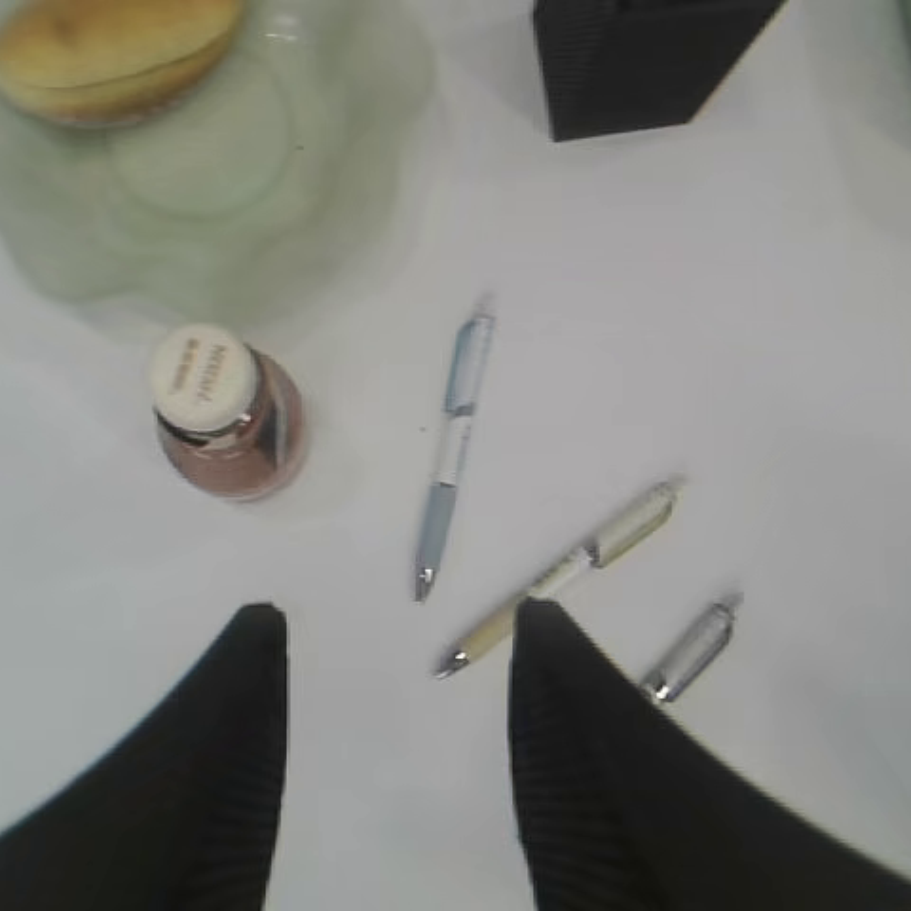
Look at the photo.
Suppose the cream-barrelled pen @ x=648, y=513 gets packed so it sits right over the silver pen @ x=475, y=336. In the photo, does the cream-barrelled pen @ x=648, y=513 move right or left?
left
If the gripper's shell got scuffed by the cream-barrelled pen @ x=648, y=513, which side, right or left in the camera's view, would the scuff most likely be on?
right
